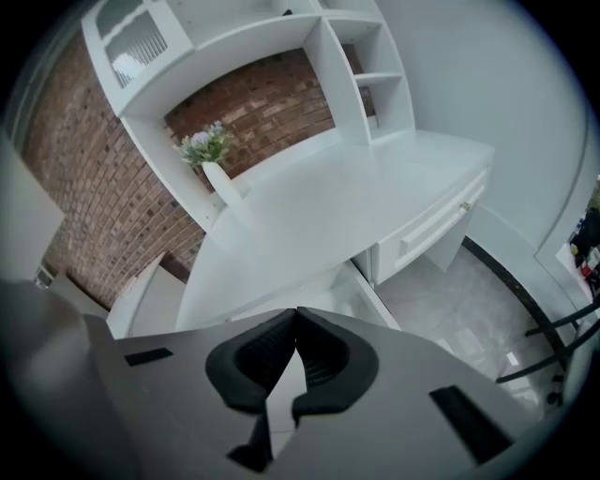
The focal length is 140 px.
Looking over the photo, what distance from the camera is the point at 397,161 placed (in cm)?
30.2

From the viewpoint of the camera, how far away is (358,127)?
1.404 feet

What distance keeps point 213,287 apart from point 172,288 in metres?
0.740

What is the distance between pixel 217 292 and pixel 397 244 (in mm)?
333

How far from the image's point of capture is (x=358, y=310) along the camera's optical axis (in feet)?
0.924

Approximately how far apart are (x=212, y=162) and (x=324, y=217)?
0.452m

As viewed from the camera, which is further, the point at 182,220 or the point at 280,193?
the point at 182,220

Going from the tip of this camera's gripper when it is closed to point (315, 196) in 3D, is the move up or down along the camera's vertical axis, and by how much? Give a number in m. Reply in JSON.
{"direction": "up", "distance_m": 0.149}

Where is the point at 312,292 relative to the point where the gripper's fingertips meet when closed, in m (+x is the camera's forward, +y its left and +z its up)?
(0.226, -0.041, -0.085)

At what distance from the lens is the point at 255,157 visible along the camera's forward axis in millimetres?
616

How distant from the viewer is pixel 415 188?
21.7 centimetres

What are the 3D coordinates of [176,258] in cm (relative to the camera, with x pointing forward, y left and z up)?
(76.9, 82.3, -14.9)

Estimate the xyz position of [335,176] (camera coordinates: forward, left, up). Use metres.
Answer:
(0.363, -0.100, 0.164)

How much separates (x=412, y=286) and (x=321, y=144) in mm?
862

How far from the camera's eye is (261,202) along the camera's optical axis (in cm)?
43.1

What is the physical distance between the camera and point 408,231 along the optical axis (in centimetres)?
19.8

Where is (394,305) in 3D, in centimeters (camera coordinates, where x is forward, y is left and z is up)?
(60.7, -49.7, -35.9)

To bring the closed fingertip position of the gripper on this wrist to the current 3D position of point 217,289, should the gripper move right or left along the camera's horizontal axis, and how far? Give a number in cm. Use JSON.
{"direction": "left", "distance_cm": 15.3}

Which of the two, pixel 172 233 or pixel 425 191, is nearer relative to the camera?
pixel 425 191

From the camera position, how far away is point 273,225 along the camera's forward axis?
31.3 centimetres

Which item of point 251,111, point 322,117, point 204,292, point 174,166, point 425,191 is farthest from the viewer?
point 322,117

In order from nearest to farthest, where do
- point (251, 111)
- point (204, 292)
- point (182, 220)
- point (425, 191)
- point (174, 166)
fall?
point (425, 191) → point (204, 292) → point (174, 166) → point (251, 111) → point (182, 220)

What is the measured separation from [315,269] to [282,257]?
6.6 cm

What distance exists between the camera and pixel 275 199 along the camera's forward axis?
0.408 metres

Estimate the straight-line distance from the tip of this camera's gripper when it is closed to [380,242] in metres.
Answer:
0.153

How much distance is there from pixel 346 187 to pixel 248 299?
0.992ft

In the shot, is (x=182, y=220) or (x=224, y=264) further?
(x=182, y=220)
